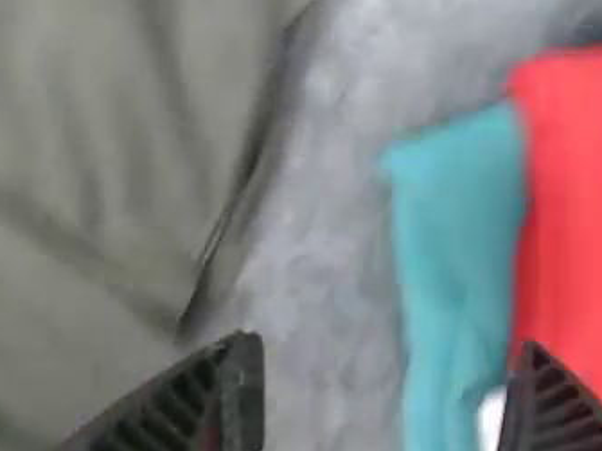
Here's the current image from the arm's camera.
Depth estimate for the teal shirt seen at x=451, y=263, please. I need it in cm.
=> 20.1 cm
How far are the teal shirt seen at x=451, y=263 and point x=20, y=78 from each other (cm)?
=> 11.5 cm
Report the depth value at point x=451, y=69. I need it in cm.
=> 21.0 cm
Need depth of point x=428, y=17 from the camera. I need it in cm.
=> 20.7 cm
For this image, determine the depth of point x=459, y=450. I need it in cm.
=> 20.3 cm
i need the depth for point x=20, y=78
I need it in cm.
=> 19.8 cm
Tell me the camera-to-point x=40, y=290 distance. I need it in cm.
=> 21.0 cm
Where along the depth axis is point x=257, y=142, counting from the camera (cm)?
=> 20.9 cm
